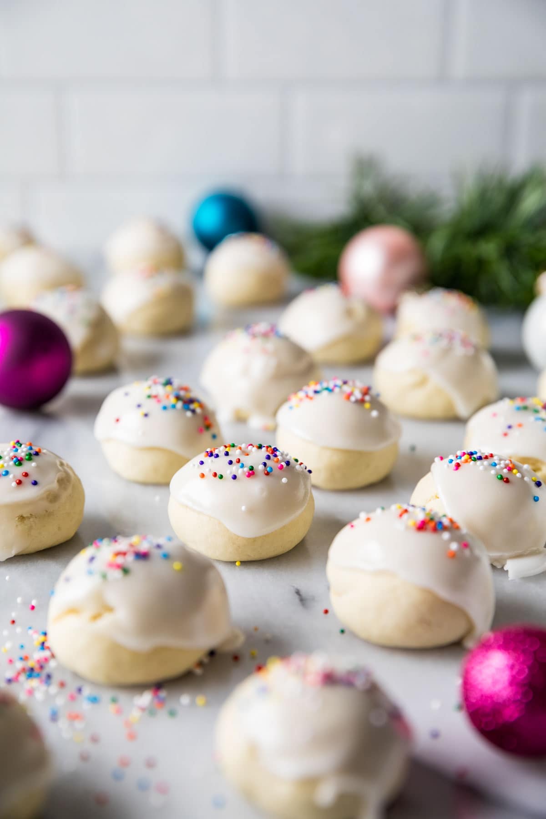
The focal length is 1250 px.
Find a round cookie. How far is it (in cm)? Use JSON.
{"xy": [138, 610], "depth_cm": 33.2}
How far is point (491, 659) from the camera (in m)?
0.318
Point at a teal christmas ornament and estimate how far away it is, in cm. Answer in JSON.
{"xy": [223, 218], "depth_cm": 64.6}
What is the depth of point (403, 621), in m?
0.344
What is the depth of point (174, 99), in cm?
64.6
